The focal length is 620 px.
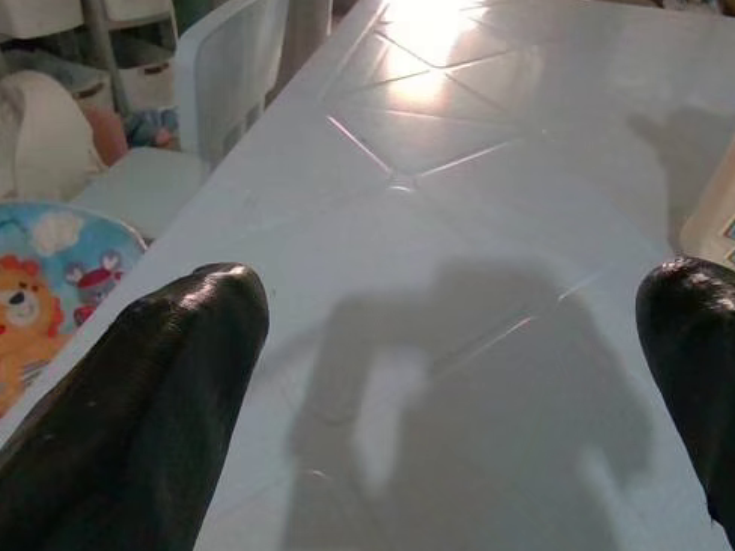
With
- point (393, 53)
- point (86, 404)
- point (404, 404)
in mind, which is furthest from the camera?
point (393, 53)

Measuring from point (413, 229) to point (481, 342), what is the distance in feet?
0.25

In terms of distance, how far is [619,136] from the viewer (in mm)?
381

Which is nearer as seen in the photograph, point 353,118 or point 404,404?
point 404,404

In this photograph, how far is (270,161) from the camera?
0.33 meters

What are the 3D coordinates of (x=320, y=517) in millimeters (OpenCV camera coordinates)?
(-13, 67, 171)

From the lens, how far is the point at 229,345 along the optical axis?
0.09 meters

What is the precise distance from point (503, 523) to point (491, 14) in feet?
1.77

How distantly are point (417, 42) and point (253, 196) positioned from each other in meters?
0.27

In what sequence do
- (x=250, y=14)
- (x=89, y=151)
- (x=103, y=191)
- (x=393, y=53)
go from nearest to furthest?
(x=393, y=53) → (x=250, y=14) → (x=103, y=191) → (x=89, y=151)

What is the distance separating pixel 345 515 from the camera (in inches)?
6.76

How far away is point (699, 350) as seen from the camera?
0.08 m

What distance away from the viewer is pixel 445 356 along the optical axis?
8.70 inches

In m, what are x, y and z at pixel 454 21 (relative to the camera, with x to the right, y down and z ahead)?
(0.080, -0.235, 0.556)

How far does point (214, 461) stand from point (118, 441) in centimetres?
2.3

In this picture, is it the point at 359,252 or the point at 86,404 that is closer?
the point at 86,404

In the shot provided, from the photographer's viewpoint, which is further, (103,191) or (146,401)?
(103,191)

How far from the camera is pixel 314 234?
0.904 ft

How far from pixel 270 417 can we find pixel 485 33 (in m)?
0.45

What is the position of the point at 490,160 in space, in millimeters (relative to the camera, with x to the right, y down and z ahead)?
(69, -65, 341)

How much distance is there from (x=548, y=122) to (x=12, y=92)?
3.968 feet

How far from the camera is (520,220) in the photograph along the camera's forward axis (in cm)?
29.4

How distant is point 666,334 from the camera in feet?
0.29
